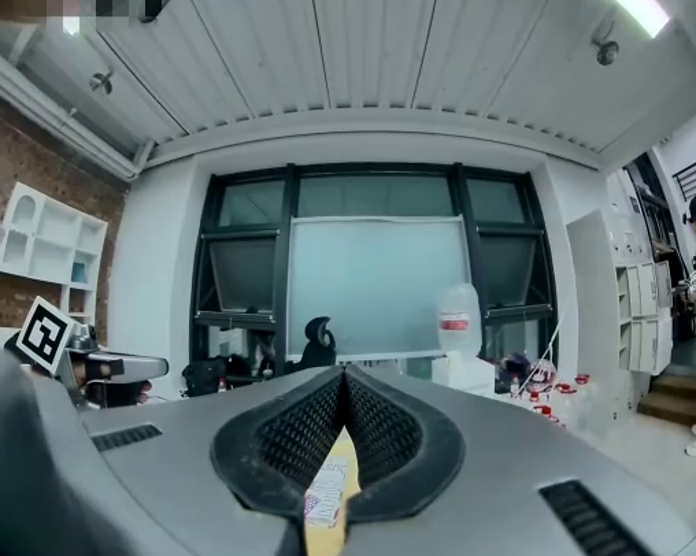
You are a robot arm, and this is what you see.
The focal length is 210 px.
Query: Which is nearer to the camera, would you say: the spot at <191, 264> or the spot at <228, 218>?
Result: the spot at <191, 264>
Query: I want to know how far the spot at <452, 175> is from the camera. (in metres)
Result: ~1.81 metres
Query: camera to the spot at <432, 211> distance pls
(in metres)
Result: ~1.86 metres
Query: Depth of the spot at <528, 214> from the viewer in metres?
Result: ~1.76 metres
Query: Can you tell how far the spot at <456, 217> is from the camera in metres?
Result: ~1.76 metres
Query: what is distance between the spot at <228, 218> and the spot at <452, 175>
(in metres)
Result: ~2.35 metres
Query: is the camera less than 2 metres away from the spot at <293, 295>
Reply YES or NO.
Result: YES
